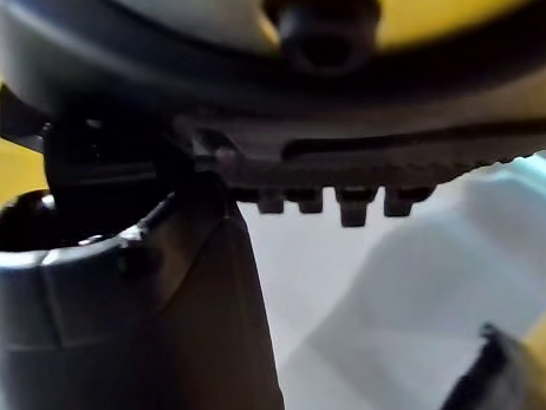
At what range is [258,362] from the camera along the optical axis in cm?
7.1

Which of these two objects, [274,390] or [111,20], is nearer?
[111,20]

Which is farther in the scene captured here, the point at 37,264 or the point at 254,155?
the point at 254,155

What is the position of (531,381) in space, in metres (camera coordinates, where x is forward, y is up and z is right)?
(0.162, -0.087, 0.127)

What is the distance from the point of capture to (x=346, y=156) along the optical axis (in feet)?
0.233

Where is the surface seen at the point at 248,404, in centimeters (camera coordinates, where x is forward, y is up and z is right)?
(6.8, -4.0, -0.5)

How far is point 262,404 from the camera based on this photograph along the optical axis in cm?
7.2

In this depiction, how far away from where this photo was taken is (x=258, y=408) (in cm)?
7.1

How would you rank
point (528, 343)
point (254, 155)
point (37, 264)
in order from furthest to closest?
point (528, 343), point (254, 155), point (37, 264)

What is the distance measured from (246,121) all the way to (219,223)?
0.018 m

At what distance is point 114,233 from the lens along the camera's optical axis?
66mm

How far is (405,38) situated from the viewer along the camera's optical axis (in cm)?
5.5

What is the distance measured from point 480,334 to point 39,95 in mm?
307

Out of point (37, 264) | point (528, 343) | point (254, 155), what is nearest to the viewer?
point (37, 264)

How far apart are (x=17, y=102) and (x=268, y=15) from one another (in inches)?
2.26

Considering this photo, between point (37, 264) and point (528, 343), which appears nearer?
point (37, 264)

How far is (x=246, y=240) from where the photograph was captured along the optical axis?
70 millimetres

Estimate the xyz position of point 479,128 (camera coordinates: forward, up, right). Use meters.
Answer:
(0.064, 0.014, 0.037)

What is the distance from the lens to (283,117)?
0.199 feet

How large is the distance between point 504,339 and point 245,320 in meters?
0.200

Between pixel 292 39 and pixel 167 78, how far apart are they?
2.0 cm

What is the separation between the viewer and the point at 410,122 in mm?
61

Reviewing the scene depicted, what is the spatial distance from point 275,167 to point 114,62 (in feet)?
0.106
